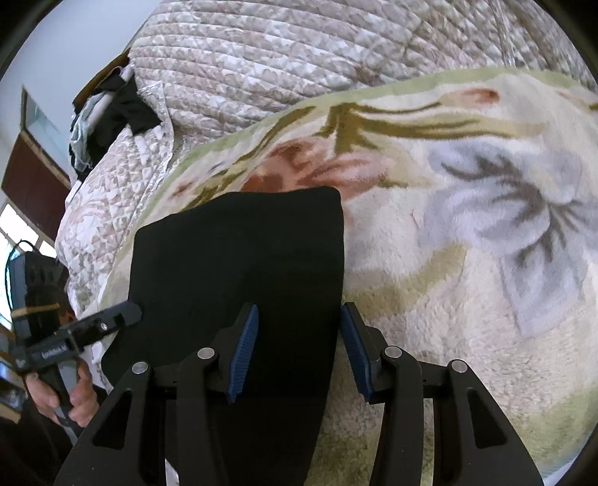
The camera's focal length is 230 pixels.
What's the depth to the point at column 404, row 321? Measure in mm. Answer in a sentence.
Along the camera's viewing axis, the point at column 404, row 321 is 108 mm out.
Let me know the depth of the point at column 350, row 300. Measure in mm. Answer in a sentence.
The range from the camera to the point at column 350, row 300 is 132 mm.
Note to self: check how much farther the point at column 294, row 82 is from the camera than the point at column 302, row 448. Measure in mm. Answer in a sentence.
The extra depth of the point at column 294, row 82 over the point at column 302, row 448 is 260 mm.
